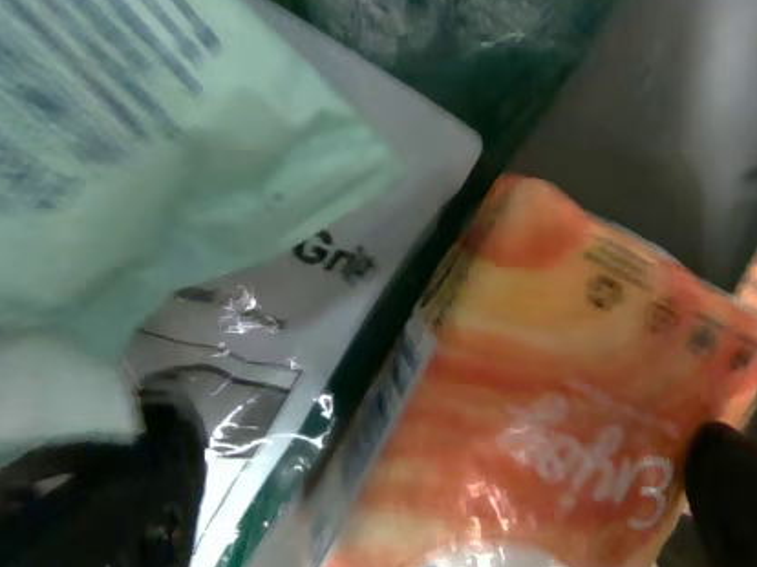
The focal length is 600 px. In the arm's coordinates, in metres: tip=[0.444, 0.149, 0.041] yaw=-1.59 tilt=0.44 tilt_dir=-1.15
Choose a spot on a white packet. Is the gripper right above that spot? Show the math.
White packet: at (309, 282)
Going straight down, the gripper lands at: (435, 455)
Error right in the picture ≈ -0.017 m
Error up in the picture ≈ 0.030 m
Picture right, in the arm's axes = (cos(yaw), sin(yaw)) = (cos(-1.59), sin(-1.59)) = (-0.019, -1.000)
Picture up, in the arm's axes = (-sin(yaw), cos(yaw)) = (1.000, -0.019)
Move = error right · picture right + error up · picture up = -0.017 · (-0.019, -1.000) + 0.030 · (1.000, -0.019) = (0.030, 0.016) m
Goal = tip + move = (0.444, 0.149) + (0.030, 0.016) = (0.474, 0.165) m
Distance to move = √(0.030² + 0.016²) = 0.034 m
Lined up (within 0.02 m)? 0.034 ≥ 0.02, so no
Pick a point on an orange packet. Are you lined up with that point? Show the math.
Orange packet: at (586, 410)
Going straight down, the gripper lands at: (435, 455)
Error right in the picture ≈ 0.017 m
Error up in the picture ≈ 0.013 m
Picture right, in the arm's axes = (cos(yaw), sin(yaw)) = (cos(-1.59), sin(-1.59)) = (-0.019, -1.000)
Picture up, in the arm's axes = (-sin(yaw), cos(yaw)) = (1.000, -0.019)
Move = error right · picture right + error up · picture up = 0.017 · (-0.019, -1.000) + 0.013 · (1.000, -0.019) = (0.013, -0.017) m
Goal = tip + move = (0.444, 0.149) + (0.013, -0.017) = (0.457, 0.132) m
Distance to move = √(0.013² + (-0.017)²) = 0.021 m
Lined up (within 0.02 m)? 0.021 ≥ 0.02, so no
